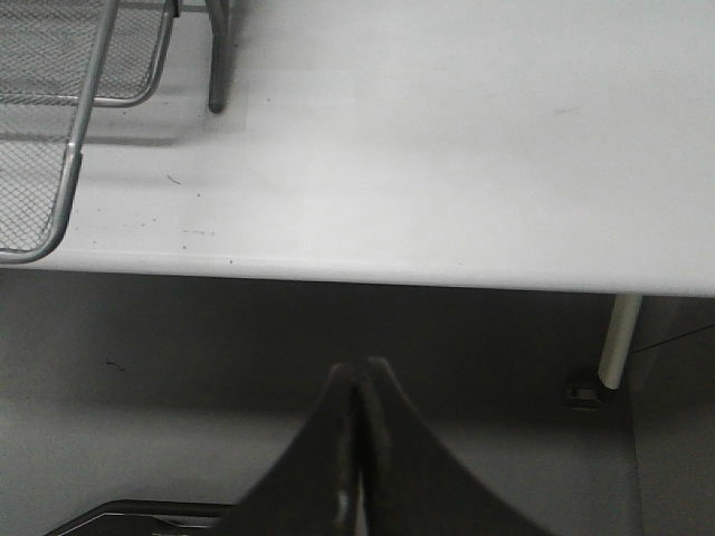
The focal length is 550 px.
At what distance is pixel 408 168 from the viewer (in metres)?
0.372

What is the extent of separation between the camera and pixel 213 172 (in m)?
0.372

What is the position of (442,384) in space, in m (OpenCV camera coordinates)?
(0.161, 0.235, 1.001)

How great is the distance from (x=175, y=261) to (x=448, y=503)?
31.7cm

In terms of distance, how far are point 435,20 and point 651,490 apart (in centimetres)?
77.5

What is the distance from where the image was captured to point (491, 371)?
3.292 feet

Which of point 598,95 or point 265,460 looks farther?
point 265,460

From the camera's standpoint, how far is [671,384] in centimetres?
74.9

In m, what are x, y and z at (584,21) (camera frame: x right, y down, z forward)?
(0.170, -0.172, 0.408)

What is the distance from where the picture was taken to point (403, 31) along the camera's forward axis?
0.407m

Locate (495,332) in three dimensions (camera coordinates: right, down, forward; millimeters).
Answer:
(263, 143, 1025)

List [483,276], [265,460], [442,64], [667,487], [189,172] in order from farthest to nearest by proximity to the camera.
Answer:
[265,460] > [667,487] > [442,64] > [189,172] > [483,276]

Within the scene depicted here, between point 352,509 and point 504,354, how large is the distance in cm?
99.8

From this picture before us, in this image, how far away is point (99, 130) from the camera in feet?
1.257

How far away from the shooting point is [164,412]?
1.005m

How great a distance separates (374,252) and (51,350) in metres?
0.924

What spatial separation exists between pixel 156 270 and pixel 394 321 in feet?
2.378

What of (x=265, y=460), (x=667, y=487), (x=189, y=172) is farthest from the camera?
(x=265, y=460)

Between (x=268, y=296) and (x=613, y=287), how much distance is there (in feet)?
2.593

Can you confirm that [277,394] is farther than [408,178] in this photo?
Yes

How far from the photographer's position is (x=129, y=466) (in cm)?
97.8

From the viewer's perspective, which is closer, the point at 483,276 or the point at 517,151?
the point at 483,276

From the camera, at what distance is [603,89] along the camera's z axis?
0.389 meters
